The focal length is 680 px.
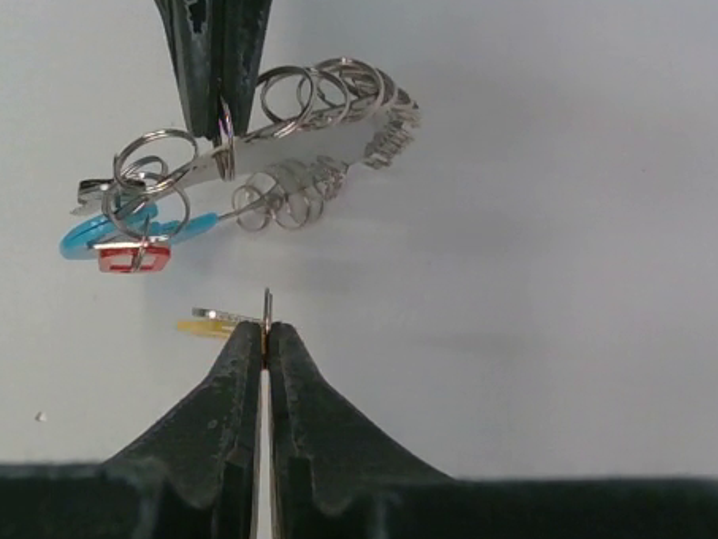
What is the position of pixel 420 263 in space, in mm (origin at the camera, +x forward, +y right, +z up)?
(363, 31, 3)

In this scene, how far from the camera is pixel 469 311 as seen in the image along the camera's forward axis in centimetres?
37.4

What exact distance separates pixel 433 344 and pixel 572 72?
0.18m

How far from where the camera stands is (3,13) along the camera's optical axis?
281mm

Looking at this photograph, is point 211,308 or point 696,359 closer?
point 211,308

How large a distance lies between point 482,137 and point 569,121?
6.2 centimetres

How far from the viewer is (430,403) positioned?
0.36 metres

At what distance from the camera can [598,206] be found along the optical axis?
1.368ft

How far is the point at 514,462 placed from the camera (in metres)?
0.38

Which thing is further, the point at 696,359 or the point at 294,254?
the point at 696,359

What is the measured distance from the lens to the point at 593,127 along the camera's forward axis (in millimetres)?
420

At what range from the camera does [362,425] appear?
0.09 metres

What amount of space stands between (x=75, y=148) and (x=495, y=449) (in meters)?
0.26

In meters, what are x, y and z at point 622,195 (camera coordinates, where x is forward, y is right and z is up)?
(0.425, 0.154, 0.044)

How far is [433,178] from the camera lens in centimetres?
37.0

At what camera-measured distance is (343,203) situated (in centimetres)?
34.6

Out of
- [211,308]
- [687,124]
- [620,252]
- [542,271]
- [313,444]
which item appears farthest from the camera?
[687,124]

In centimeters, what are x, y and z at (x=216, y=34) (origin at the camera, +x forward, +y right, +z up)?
(13.8, -3.0, 4.9)

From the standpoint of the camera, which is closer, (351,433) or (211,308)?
(351,433)

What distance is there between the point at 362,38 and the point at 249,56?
0.743 ft

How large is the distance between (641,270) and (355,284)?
0.19 m

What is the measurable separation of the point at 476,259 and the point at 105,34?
221 mm

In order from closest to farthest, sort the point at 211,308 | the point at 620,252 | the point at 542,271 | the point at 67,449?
the point at 67,449 < the point at 211,308 < the point at 542,271 < the point at 620,252
